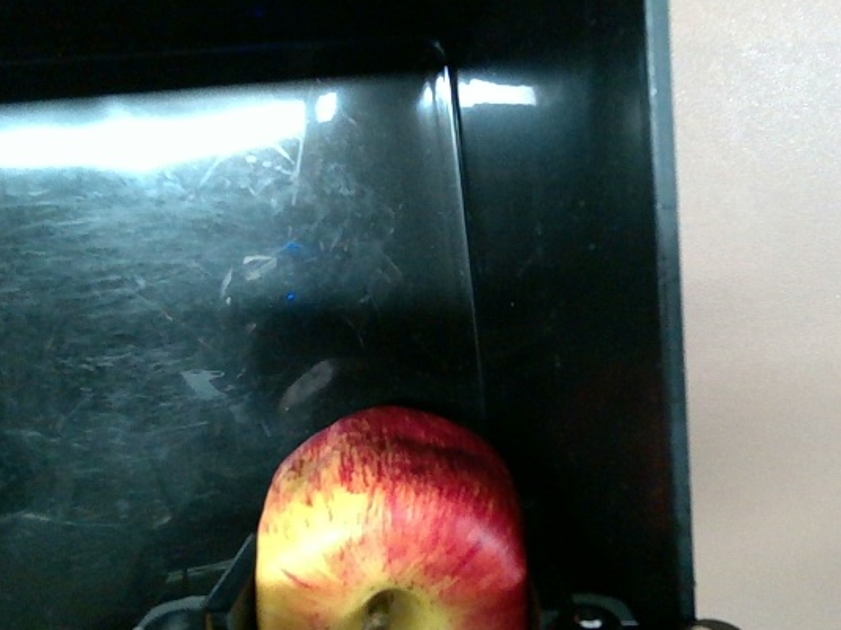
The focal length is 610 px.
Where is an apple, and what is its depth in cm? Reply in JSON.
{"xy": [392, 563], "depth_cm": 11.7}
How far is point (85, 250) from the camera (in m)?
0.167
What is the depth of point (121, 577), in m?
0.184
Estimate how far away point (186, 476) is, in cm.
18.3
